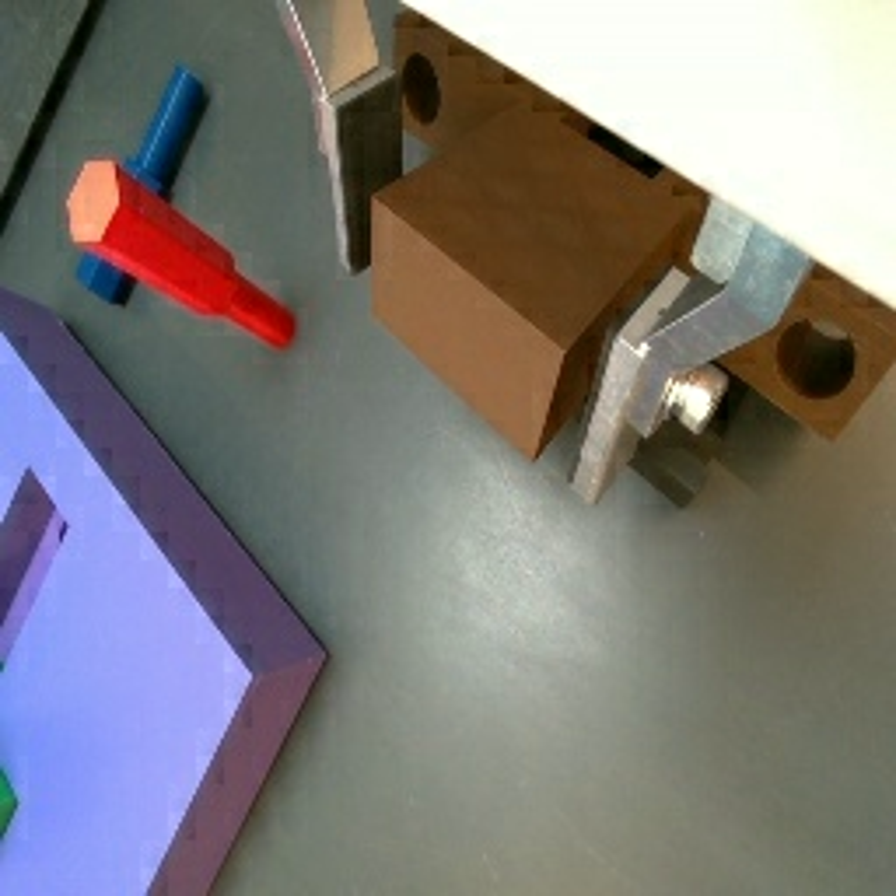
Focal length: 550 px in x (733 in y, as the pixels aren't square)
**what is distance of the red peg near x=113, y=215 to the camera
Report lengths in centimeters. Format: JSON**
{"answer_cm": 16.6}

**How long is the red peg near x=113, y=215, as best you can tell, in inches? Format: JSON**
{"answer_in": 3.8}

